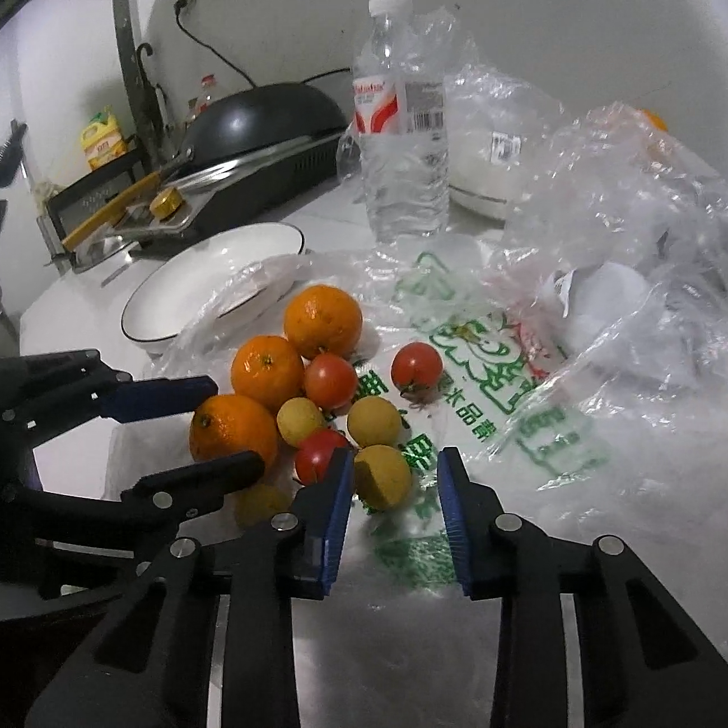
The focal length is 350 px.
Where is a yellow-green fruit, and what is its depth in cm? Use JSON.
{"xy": [372, 420], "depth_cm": 14.8}
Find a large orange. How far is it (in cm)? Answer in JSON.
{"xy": [229, 423], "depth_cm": 13.4}
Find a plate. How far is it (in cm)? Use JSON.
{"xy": [164, 304], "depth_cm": 27.2}
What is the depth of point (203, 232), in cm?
31.9
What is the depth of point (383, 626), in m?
0.104
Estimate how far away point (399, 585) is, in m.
0.115
